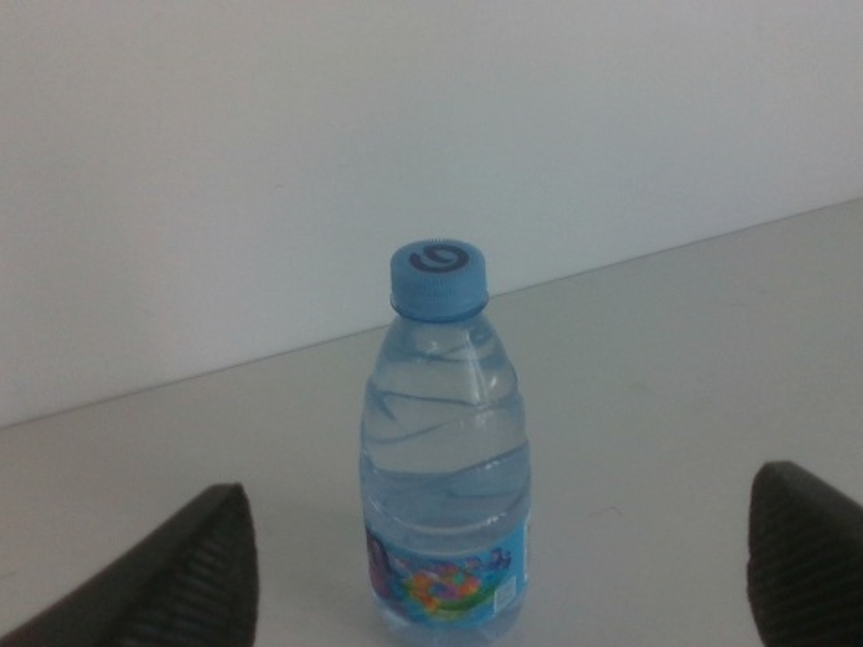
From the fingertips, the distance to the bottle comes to 0.180 m.
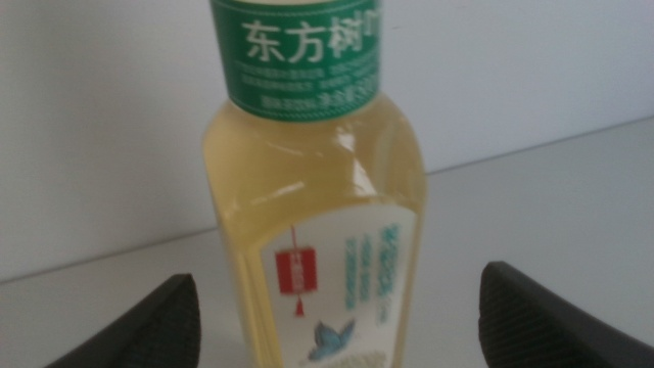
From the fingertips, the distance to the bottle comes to 0.036 m.
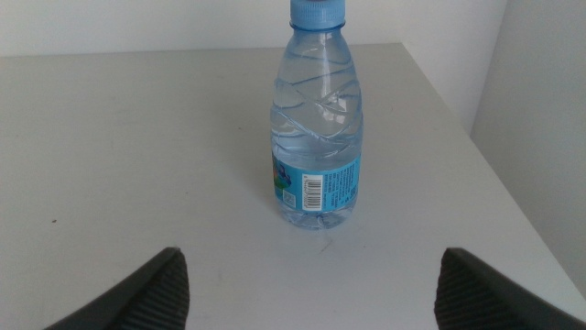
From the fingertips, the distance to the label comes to 0.169 m.
